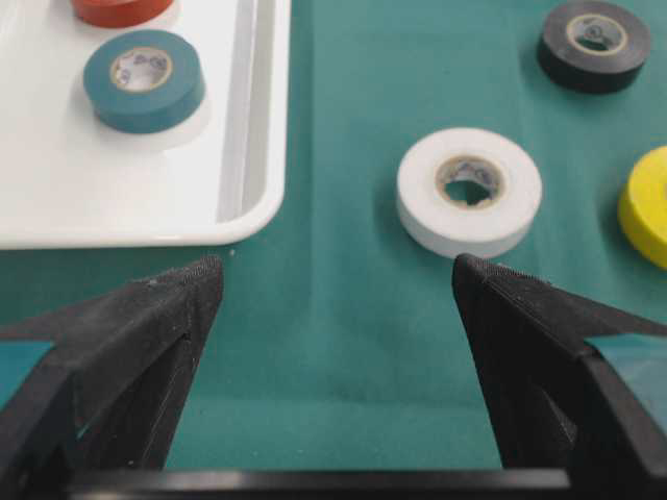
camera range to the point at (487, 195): 14.6 in.
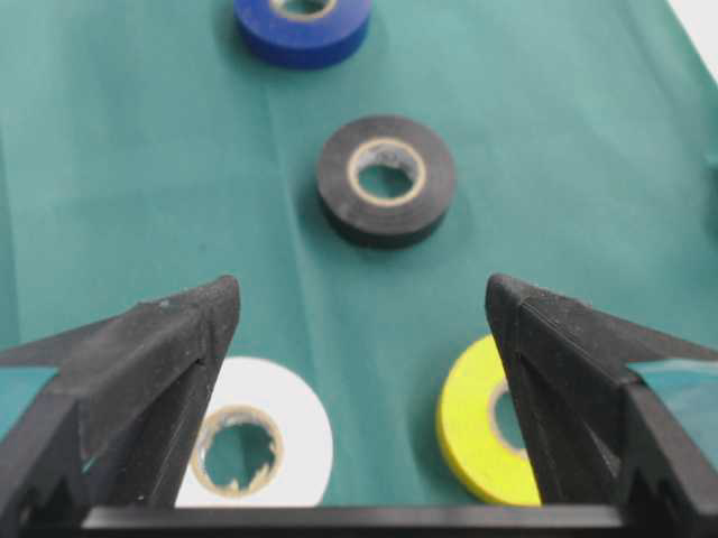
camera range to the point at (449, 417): 11.5 in.
